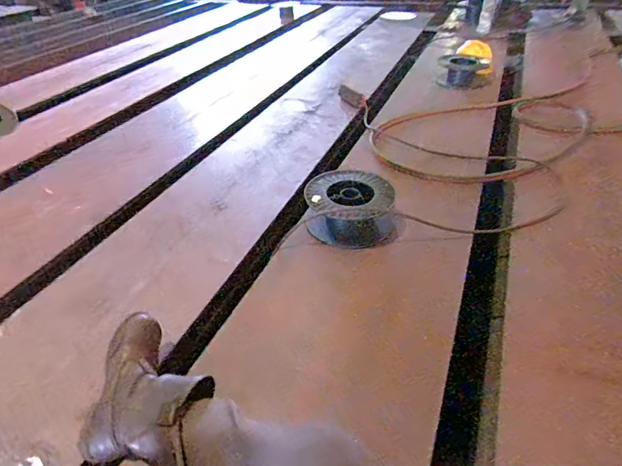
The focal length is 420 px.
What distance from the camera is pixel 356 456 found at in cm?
55.3

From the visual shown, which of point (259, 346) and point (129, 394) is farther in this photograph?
point (259, 346)

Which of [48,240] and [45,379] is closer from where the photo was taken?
[45,379]

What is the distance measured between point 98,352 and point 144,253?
1.279 feet

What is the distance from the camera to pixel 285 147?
5.703ft

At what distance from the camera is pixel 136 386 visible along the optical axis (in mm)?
770

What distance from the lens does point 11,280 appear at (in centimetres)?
124.1

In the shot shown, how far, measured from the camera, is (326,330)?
0.85 meters

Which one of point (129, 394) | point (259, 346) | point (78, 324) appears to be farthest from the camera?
point (78, 324)

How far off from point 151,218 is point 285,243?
0.44 meters

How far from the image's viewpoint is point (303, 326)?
871 millimetres

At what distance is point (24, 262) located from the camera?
4.361 feet

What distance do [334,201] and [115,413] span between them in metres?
0.77

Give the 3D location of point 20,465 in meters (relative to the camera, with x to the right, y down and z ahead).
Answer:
(-0.527, 0.422, 0.768)

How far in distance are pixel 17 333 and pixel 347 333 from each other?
0.83m

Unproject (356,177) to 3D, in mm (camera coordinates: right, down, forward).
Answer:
(136, -167, 1276)

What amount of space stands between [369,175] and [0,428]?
1041 mm

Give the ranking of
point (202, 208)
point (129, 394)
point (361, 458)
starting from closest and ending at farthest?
point (361, 458), point (129, 394), point (202, 208)

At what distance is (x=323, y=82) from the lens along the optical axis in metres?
2.24

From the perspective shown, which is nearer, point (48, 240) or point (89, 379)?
point (89, 379)

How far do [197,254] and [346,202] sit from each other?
1.639 ft

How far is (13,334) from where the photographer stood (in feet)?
3.43

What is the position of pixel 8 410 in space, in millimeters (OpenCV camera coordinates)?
(-619, 364, 866)
